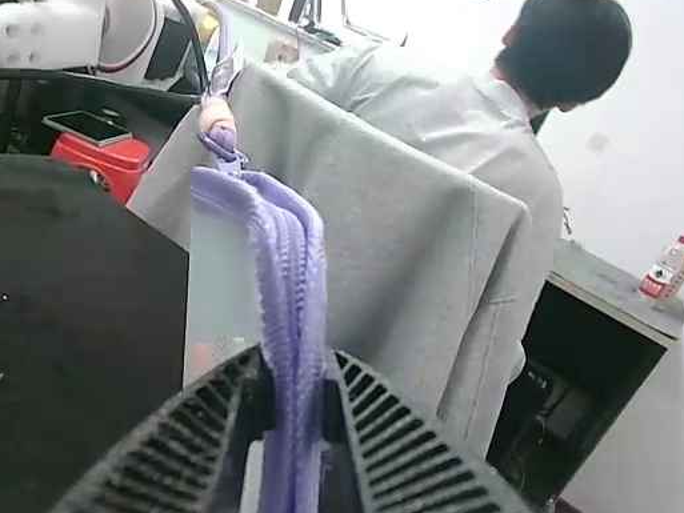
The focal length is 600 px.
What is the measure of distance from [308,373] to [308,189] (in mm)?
684

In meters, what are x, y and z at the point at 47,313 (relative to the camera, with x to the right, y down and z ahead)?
(-0.255, 0.050, 0.526)

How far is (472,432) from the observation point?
2.547ft

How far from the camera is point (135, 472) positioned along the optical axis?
0.090 metres

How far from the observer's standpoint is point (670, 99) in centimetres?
191.5

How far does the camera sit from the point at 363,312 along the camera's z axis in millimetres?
777

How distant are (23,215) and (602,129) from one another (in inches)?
73.93

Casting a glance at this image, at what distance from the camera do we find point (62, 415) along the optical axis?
43.2cm

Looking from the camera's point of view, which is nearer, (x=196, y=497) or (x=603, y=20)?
(x=196, y=497)

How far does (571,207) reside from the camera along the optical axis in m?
2.081

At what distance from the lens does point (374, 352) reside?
78.8 cm

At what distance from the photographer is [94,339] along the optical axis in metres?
0.519

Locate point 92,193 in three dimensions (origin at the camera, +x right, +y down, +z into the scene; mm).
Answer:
(-318, -80, 774)

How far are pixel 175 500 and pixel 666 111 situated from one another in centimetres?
218.0

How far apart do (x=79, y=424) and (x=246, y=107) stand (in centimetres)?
51.4

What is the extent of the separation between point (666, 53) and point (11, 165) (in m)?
1.935

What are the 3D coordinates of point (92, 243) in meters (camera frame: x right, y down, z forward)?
(-0.272, -0.015, 0.661)

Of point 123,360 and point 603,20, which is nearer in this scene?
point 123,360

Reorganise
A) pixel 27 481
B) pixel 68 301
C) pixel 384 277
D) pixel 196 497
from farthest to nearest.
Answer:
pixel 384 277 → pixel 68 301 → pixel 27 481 → pixel 196 497

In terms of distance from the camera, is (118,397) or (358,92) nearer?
(118,397)

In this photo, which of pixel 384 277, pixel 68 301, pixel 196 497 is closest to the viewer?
pixel 196 497

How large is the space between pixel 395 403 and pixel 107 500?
49 millimetres

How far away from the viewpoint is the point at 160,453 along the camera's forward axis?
0.310 ft
